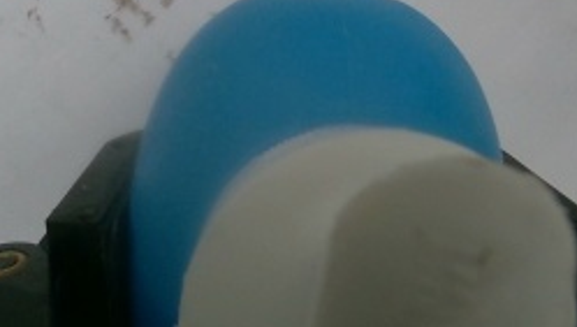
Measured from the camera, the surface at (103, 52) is 21.3 cm away.
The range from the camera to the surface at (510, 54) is 23.6 cm.
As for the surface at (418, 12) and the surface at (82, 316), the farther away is the surface at (418, 12).
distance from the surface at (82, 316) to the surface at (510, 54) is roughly 22.1 cm
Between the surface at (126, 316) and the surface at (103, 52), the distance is 16.2 cm.
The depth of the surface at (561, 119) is 24.3 cm.
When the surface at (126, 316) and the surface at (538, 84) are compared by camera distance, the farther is the surface at (538, 84).
